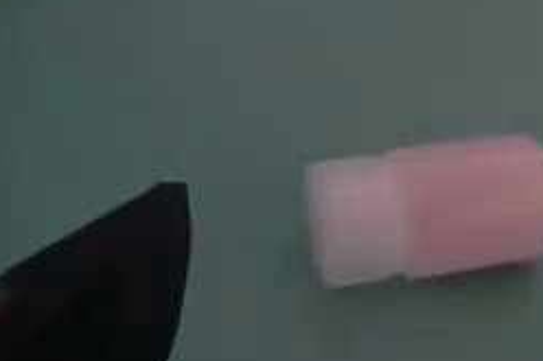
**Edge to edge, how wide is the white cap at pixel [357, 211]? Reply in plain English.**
2.4cm, roughly.

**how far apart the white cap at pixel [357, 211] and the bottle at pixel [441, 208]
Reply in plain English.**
Just about 2.1cm.

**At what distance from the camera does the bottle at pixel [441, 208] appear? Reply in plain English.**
The bottle at pixel [441, 208] sits about 17.5cm away.

